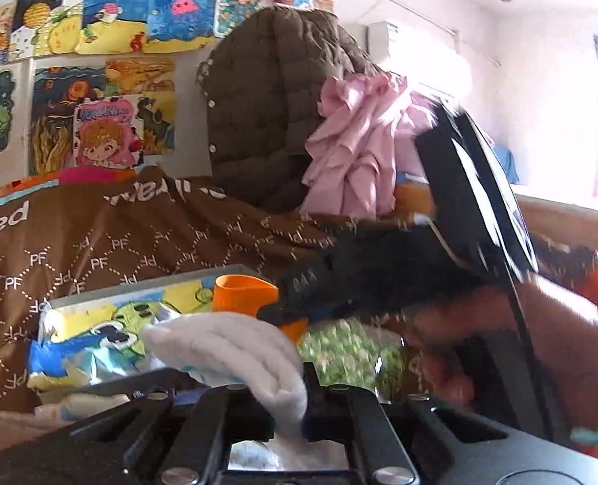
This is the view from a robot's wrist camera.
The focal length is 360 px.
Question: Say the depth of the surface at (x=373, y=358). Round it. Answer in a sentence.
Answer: Judging by eye, the surface at (x=373, y=358) is 35 cm from the camera.

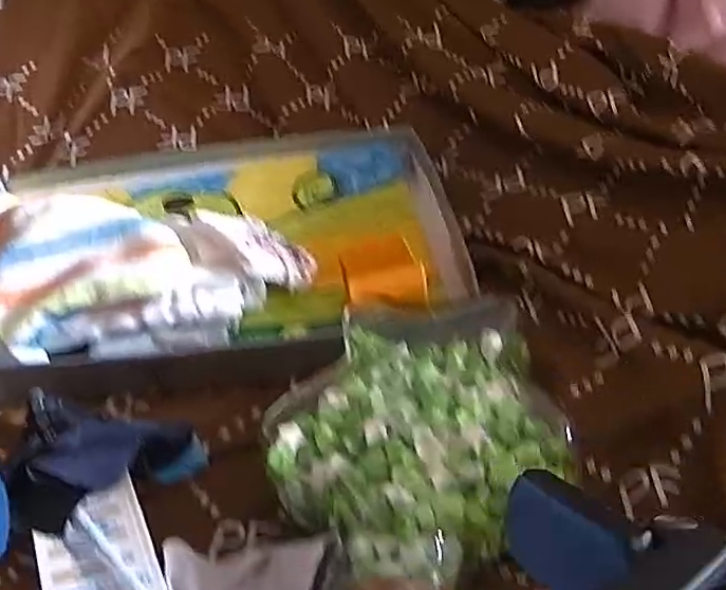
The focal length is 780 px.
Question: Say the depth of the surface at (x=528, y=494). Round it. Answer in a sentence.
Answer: Judging by eye, the surface at (x=528, y=494) is 12 cm from the camera.

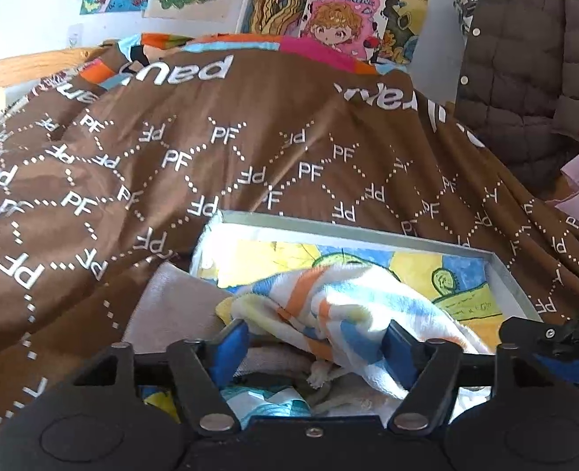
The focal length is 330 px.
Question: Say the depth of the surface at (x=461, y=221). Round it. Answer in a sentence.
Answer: Judging by eye, the surface at (x=461, y=221) is 44 cm from the camera.

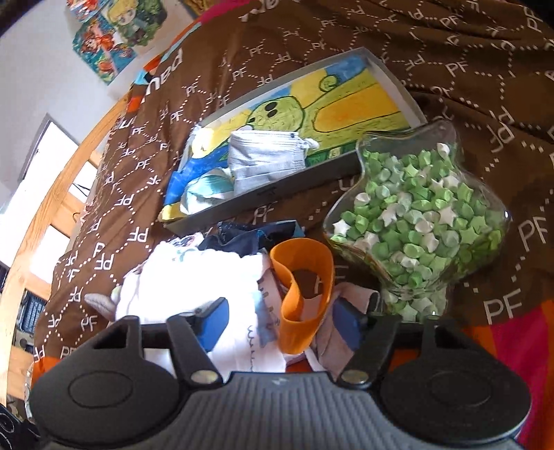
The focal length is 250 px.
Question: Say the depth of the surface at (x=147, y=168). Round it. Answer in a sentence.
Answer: Judging by eye, the surface at (x=147, y=168) is 48 cm from the camera.

